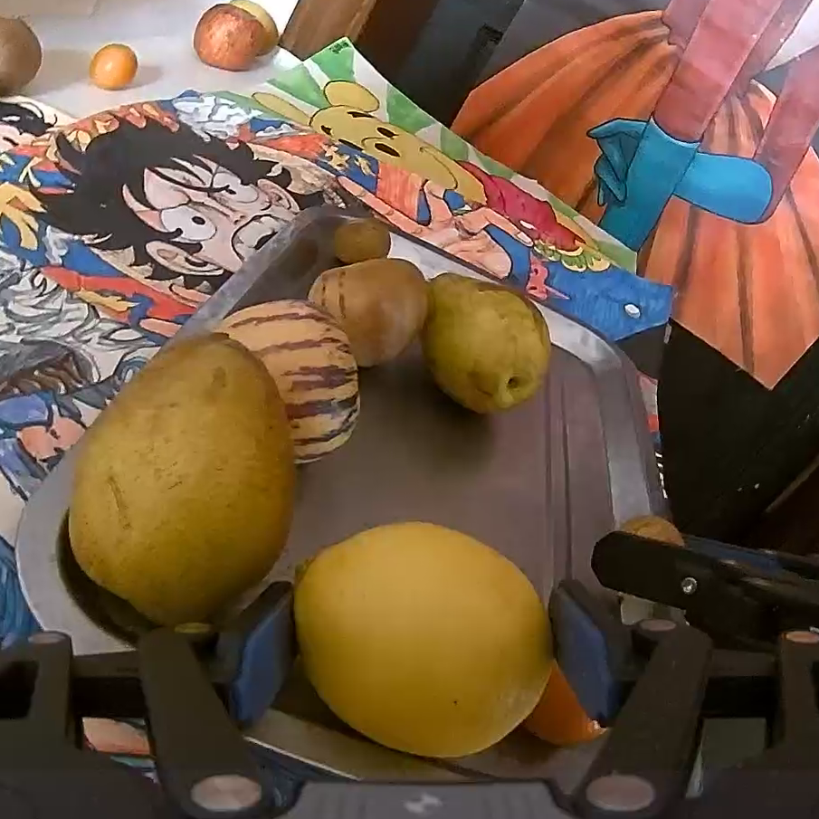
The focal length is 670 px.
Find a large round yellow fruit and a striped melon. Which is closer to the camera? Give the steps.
Large round yellow fruit: at (425, 642), depth ≈ 12.8 cm
Striped melon: at (299, 344), depth ≈ 18.5 cm
Depths: 12.8 < 18.5
Closer: large round yellow fruit
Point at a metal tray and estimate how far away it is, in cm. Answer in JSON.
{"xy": [536, 479], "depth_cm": 27.3}
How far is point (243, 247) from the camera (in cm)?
30.3
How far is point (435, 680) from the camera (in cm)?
12.7
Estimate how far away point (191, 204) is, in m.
0.306
